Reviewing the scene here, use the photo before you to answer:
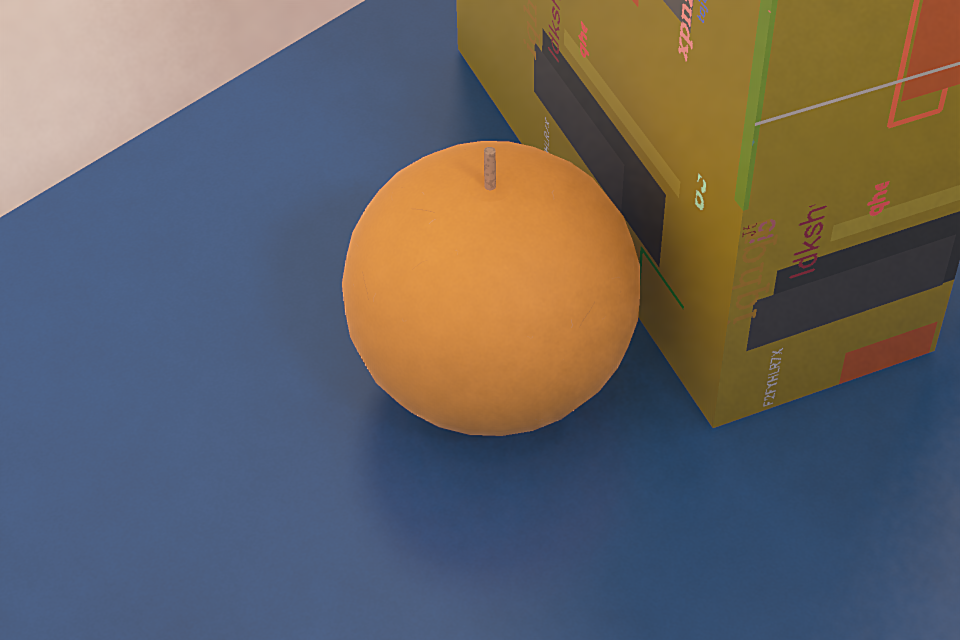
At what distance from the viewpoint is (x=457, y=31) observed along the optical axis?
0.485m

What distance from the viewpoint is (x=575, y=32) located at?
397mm

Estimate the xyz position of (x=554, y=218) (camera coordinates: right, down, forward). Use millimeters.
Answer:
(16, -22, 354)

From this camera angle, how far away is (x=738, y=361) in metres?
0.375

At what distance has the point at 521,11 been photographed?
428 millimetres

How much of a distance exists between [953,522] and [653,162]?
0.105 metres

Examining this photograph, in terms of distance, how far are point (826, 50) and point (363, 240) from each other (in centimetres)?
10.9

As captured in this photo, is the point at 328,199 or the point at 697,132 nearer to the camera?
the point at 697,132

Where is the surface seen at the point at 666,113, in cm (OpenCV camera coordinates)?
(4.1, -4.5, 36.1)

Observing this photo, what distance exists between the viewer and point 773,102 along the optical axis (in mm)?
320

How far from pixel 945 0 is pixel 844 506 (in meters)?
0.118

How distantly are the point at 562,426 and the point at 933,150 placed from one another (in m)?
0.106

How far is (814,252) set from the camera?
35.8cm

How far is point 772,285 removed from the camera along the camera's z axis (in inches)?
14.19

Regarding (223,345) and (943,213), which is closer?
(943,213)

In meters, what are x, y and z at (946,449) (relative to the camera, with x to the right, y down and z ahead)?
(0.109, 0.030, 0.386)

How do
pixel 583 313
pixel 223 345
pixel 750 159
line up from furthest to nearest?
pixel 223 345 > pixel 583 313 > pixel 750 159

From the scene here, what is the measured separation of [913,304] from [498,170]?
10.5cm

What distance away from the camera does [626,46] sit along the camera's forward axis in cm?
37.0

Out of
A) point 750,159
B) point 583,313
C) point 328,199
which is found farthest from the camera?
point 328,199

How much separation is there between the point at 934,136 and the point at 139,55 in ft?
1.180

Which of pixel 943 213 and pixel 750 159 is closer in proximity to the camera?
pixel 750 159

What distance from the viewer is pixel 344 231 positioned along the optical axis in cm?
43.9
